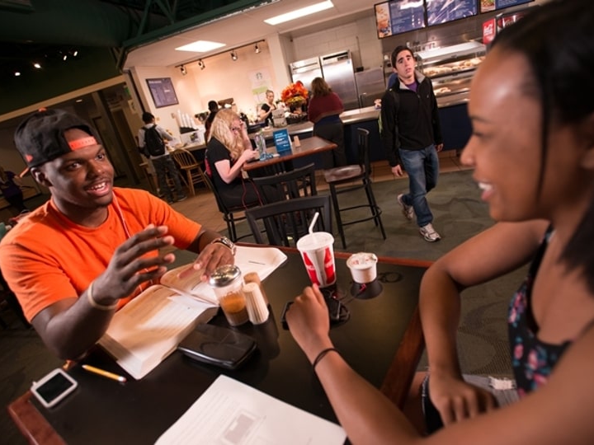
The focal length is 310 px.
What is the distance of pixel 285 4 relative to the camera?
16.3 ft

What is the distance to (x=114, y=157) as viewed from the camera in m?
11.5

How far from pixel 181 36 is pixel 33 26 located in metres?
2.28

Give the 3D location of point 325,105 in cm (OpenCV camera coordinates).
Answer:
(39, -161, 429)

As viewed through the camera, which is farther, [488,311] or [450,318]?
[488,311]

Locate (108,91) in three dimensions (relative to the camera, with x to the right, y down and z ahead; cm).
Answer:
(-560, -391, 938)

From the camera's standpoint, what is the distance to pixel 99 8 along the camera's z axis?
4.67 m

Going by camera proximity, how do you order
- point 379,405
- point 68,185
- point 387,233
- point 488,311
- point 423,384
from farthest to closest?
point 387,233 > point 488,311 > point 68,185 > point 423,384 > point 379,405

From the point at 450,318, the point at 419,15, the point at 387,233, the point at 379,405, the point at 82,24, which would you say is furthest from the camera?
the point at 419,15

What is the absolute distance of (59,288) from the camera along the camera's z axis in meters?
1.12

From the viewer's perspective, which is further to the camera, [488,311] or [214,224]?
[214,224]

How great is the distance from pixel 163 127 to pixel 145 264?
290 inches

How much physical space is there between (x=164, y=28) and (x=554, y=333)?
6211 mm

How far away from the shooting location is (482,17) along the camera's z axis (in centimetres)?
623

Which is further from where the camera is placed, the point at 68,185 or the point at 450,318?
the point at 68,185

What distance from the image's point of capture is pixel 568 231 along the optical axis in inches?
21.2

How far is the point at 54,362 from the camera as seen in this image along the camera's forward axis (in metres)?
2.59

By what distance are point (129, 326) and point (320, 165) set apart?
462 centimetres

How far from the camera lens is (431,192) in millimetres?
3904

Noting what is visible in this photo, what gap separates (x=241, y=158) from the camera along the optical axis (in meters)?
3.13

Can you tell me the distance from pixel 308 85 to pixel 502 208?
7949 mm

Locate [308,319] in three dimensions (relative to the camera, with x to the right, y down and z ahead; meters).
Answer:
(0.03, 0.26, 0.83)

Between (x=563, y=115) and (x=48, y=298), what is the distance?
143cm
